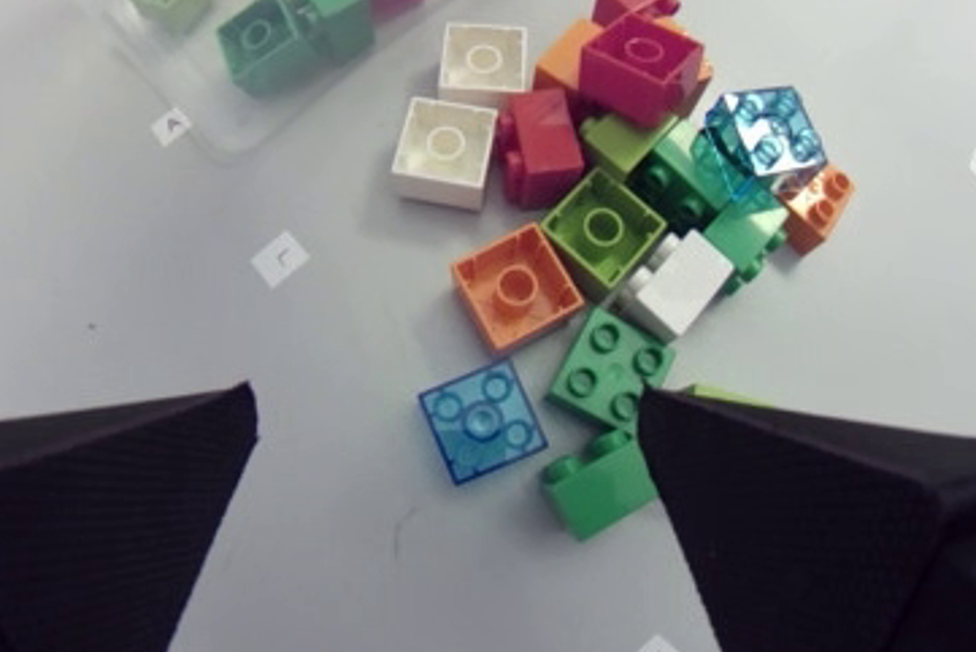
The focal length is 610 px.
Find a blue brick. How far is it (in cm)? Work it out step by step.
Location: (485, 423)
Endpoints: (436, 441), (529, 403)
Size in pixels = √((529 − 436)² + (441 − 403)²) = 100 px
Actual size ≈ 3.1 cm
Distance = focal length × actual size / size in pixels = 610 × 3.1 / 100 = 18.9 cm
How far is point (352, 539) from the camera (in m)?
0.187
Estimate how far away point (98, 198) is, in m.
0.235
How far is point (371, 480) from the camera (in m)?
0.194
